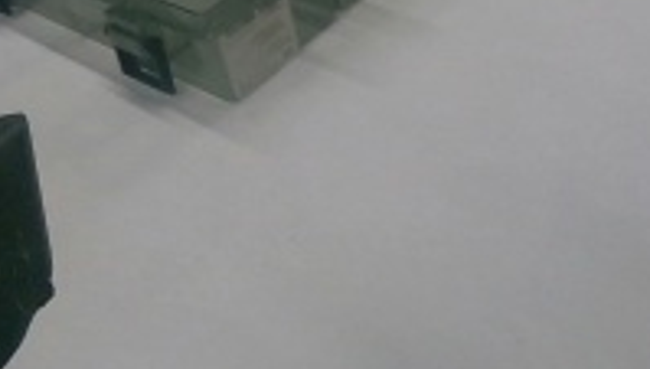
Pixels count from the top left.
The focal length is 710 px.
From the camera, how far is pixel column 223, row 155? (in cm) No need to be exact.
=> 24
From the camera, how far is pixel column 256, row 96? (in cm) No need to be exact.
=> 26
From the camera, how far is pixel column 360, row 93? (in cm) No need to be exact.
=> 25
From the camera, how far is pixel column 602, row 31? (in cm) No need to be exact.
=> 25
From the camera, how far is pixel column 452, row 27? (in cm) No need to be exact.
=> 27
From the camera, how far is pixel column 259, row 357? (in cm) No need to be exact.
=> 19
